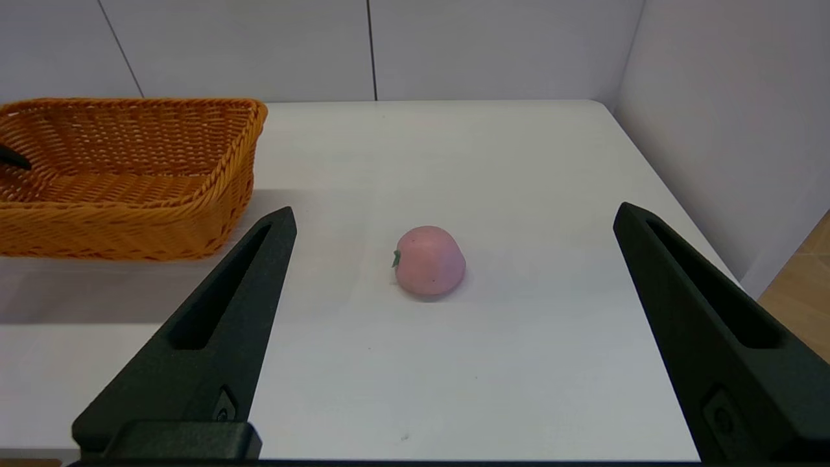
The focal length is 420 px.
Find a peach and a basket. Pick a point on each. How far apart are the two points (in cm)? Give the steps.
Peach: at (428, 259), depth ≈ 33.9 cm
Basket: at (130, 175), depth ≈ 49.3 cm
Gap in the image plane ≈ 36.1 cm
Depth gap = 49.3 - 33.9 = 15.4 cm
Total distance = √(gap in the image plane² + depth gap²) = √(36.1² + 15.4²) = 39.2 cm
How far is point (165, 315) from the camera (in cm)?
36.1
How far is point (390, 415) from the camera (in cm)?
28.6
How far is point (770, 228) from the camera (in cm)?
38.0
